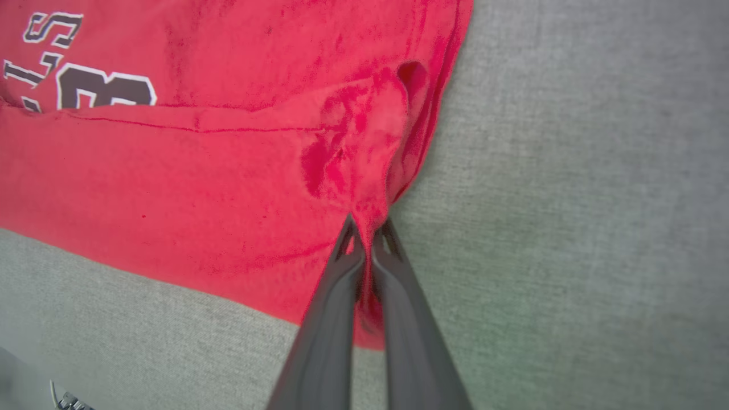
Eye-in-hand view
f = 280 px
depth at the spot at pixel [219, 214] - 12.9 cm.
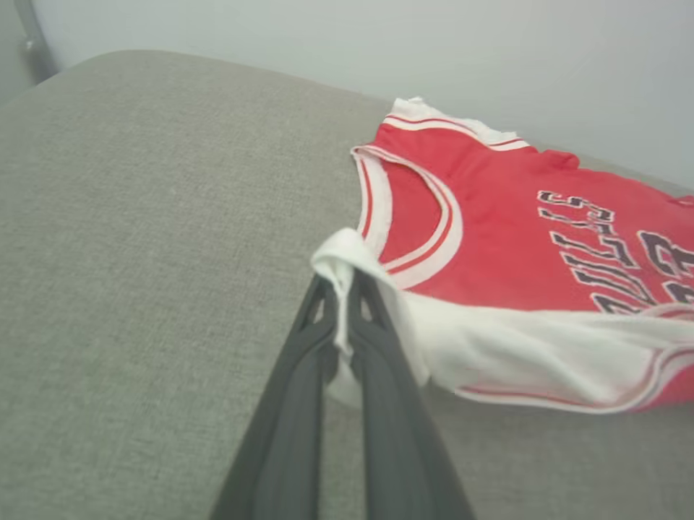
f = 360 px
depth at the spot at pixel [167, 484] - 15.1 cm.
